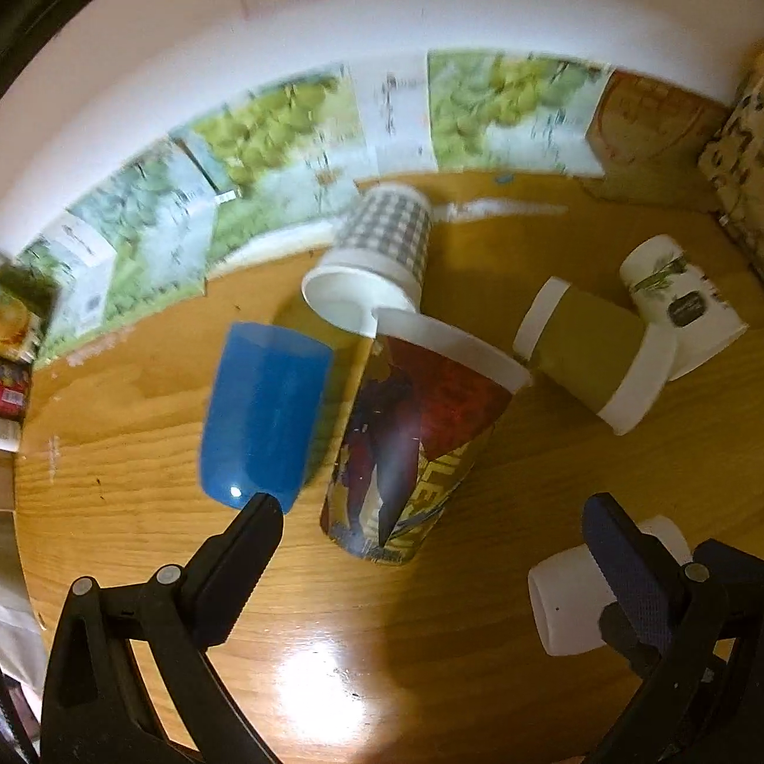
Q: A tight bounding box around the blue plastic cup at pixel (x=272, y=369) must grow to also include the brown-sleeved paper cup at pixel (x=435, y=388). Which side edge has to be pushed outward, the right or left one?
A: right
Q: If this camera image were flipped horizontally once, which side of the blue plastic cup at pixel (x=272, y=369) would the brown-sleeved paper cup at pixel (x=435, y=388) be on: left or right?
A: left
